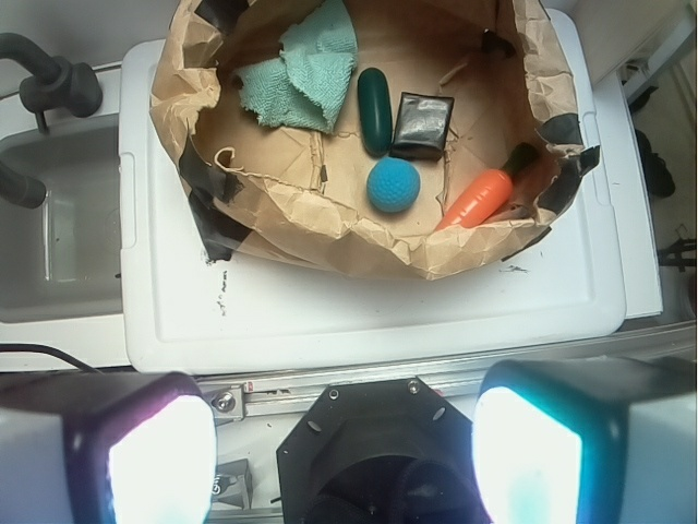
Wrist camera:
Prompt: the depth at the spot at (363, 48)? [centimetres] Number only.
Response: 30.8

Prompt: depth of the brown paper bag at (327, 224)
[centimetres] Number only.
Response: 19.2

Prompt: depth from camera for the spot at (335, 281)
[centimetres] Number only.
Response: 30.2

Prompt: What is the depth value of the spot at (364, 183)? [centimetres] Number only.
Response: 29.9

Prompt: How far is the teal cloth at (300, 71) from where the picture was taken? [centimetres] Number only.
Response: 26.9

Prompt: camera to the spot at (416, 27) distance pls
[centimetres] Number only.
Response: 30.6

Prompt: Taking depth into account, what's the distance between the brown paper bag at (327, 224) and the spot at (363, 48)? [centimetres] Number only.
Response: 20.8

